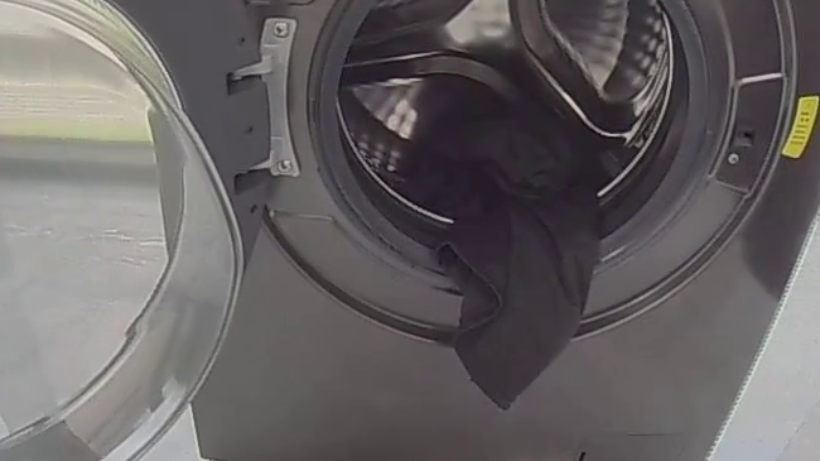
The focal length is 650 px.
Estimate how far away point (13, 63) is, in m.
0.307
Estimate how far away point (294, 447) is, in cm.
68.6
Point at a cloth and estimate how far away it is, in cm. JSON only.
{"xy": [510, 169], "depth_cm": 65.1}
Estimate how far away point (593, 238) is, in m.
0.547
